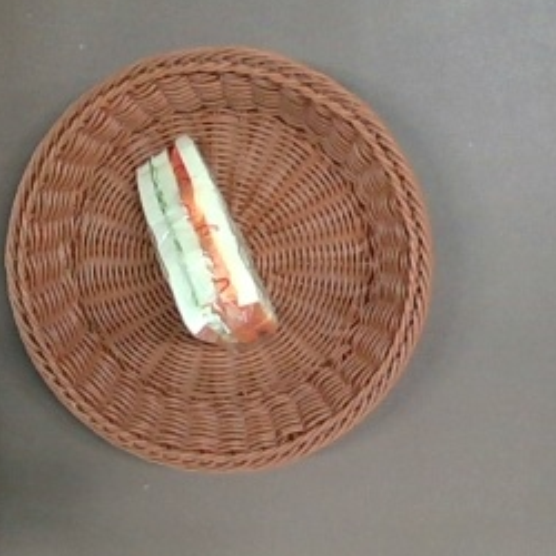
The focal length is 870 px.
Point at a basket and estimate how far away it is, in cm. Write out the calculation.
Pixel: (348, 365)
Opposite edges: (5, 260), (430, 260)
Span in pixels = 430 − 5 = 425 px
True span ≈ 29.4 cm
Depth = focal length × true span ÷ span in pixels = 870 × 29.4 ÷ 425 = 60.2 cm
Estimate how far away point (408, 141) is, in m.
0.621
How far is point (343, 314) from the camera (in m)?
0.634
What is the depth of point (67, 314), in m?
0.627
